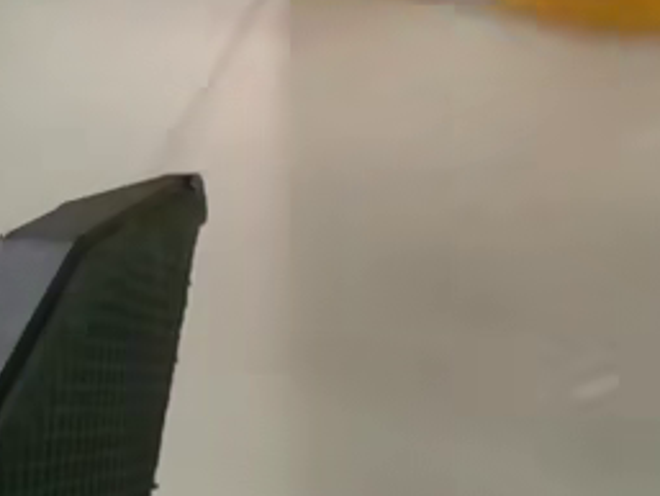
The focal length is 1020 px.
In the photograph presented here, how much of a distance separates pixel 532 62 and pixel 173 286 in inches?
6.38

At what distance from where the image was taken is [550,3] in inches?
9.24

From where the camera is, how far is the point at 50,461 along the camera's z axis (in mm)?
72

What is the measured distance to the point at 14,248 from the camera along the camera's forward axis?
0.257ft

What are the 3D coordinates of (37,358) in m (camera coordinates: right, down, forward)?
(-0.019, 0.007, 0.070)

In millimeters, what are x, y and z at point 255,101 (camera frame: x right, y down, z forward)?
(-20, -41, 285)

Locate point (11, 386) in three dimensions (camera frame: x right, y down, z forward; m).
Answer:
(-0.020, 0.008, 0.067)

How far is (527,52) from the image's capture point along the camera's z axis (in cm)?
24.2

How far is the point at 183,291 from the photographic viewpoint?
0.334 ft

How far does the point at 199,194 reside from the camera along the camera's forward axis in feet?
0.34

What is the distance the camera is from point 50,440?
2.83 inches

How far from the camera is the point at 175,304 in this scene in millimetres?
98

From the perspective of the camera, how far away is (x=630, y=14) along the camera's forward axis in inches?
8.72
